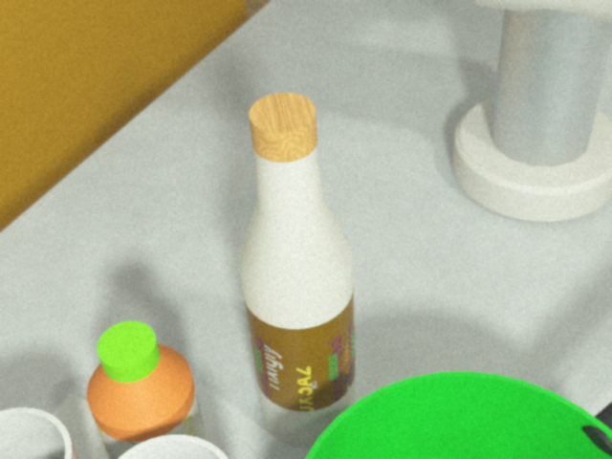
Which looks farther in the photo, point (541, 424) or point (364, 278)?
point (364, 278)

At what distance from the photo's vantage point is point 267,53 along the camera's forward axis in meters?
0.844

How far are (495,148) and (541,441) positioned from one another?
0.904 feet

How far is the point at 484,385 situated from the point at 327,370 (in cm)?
8.6

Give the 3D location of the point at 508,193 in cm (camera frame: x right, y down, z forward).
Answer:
(15.1, -2.7, 64.0)

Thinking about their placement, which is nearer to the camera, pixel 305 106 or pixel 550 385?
pixel 305 106

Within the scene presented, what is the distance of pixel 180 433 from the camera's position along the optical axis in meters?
0.462

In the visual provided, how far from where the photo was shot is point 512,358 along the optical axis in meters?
0.564

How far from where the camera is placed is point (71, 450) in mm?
436

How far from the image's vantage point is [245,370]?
568mm

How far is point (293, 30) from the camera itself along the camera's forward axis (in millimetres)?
873

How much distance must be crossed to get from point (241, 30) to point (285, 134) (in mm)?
532

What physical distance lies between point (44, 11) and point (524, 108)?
49.8 centimetres

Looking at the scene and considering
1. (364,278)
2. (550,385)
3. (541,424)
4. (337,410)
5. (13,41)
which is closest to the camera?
(541,424)

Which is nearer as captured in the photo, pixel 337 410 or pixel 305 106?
pixel 305 106

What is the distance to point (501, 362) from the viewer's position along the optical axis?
56.2 centimetres

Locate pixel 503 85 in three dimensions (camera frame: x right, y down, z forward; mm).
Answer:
(144, -105, 625)

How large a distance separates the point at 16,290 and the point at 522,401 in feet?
1.245

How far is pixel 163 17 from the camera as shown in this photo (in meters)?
1.023

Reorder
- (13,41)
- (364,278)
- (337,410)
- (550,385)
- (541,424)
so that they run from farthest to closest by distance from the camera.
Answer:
(13,41), (364,278), (550,385), (337,410), (541,424)

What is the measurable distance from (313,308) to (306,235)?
42 millimetres

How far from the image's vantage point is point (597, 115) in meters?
0.688

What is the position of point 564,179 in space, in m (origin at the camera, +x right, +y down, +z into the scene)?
(0.192, -0.037, 0.635)
